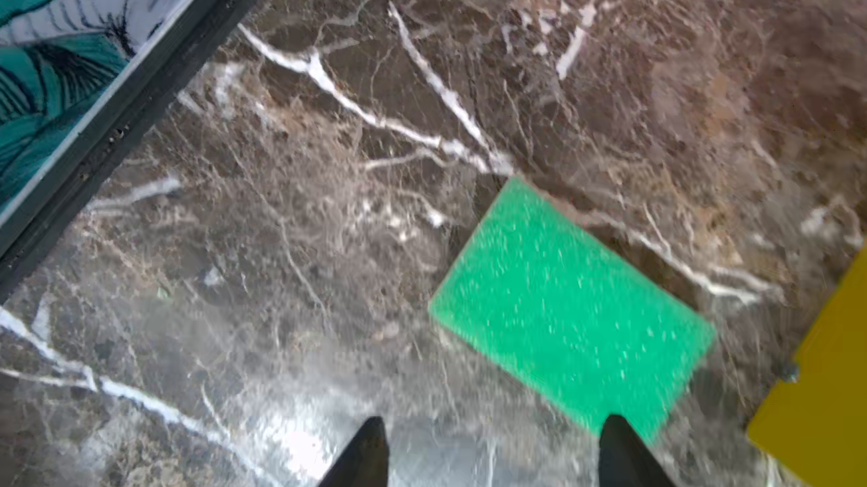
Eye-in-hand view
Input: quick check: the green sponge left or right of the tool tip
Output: right
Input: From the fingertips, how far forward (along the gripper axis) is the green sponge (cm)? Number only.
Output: 9.4
